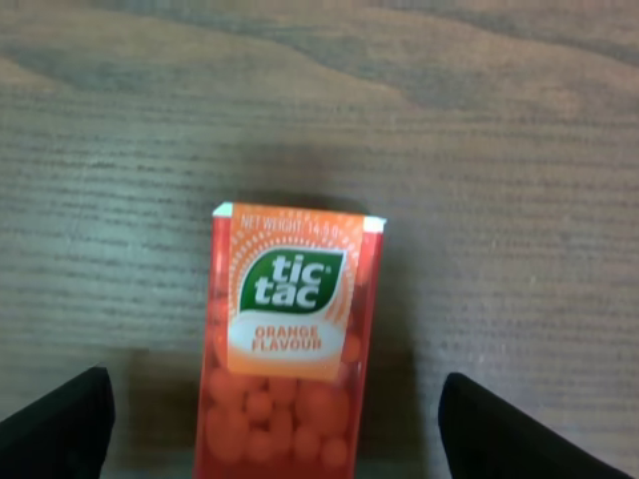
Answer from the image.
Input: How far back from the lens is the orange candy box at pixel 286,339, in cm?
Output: 9.0
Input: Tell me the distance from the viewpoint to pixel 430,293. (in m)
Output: 0.115
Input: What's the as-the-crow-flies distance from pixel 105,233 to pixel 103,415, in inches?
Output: 1.7
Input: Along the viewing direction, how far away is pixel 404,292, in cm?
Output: 11.3
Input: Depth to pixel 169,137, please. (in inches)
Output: 4.1
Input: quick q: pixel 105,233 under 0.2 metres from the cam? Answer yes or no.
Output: yes
